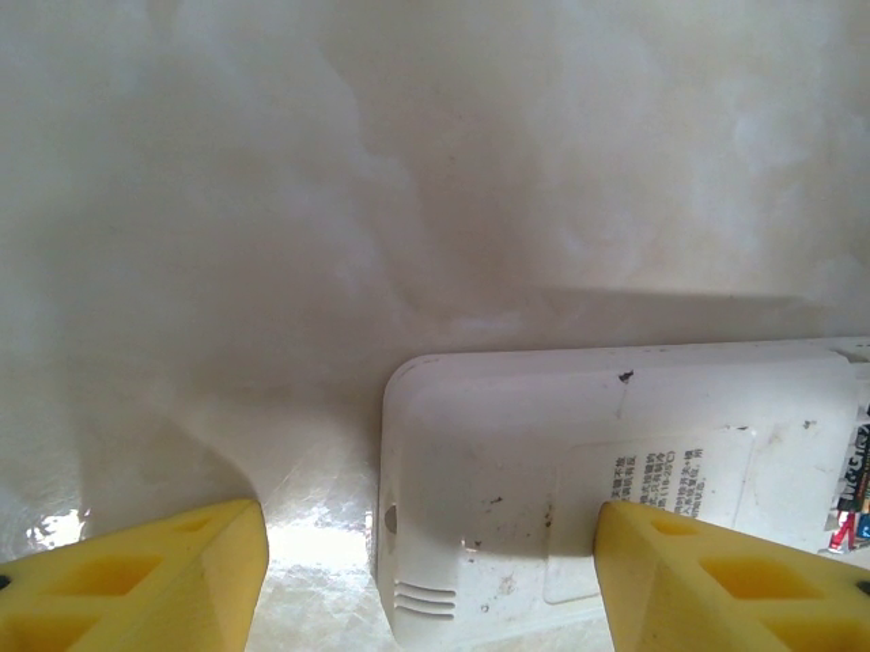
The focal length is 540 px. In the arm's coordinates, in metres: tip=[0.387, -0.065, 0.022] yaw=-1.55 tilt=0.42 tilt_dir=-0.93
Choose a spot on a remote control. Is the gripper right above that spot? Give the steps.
Remote control: at (544, 463)
Where the gripper would land: (430, 525)
Offset right in the picture ~ 0.015 m
Offset up in the picture ~ 0.014 m
Picture right, in the arm's axes = (cos(yaw), sin(yaw)) = (cos(-1.55), sin(-1.55)) = (0.021, -1.000)
Picture up, in the arm's axes = (-sin(yaw), cos(yaw)) = (1.000, 0.021)
Move = offset right * picture right + offset up * picture up = 0.015 * (0.021, -1.000) + 0.014 * (1.000, 0.021) = (0.014, -0.015) m
New position = tip + move = (0.387, -0.065) + (0.014, -0.015) = (0.401, -0.080) m
Length of the move = sqrt(0.014**2 + (-0.015)**2) = 0.021 m
Lined up (within 0.02 m)? 0.021 >= 0.02, so no
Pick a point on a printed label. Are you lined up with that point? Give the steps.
Printed label: at (659, 481)
Where the gripper would land: (430, 525)
Offset right in the picture ~ 0.038 m
Offset up in the picture ~ 0.007 m
Picture right, in the arm's axes = (cos(yaw), sin(yaw)) = (cos(-1.55), sin(-1.55)) = (0.021, -1.000)
Picture up, in the arm's axes = (-sin(yaw), cos(yaw)) = (1.000, 0.021)
Move = offset right * picture right + offset up * picture up = 0.038 * (0.021, -1.000) + 0.007 * (1.000, 0.021) = (0.008, -0.038) m
New position = tip + move = (0.387, -0.065) + (0.008, -0.038) = (0.395, -0.103) m
Length of the move = sqrt(0.008**2 + (-0.038)**2) = 0.039 m
Lined up (within 0.02 m)? 0.039 >= 0.02, so no
